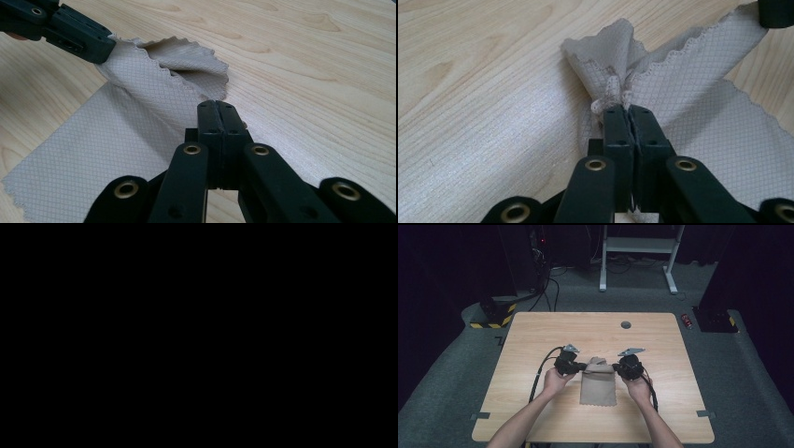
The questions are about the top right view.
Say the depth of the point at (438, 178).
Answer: About 12.6cm
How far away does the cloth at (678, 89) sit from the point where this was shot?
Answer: About 11.4cm
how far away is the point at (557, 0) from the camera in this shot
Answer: About 19.4cm
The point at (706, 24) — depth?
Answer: About 21.4cm
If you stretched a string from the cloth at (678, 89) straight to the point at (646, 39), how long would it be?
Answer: About 9.3cm
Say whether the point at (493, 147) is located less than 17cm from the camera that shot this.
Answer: Yes
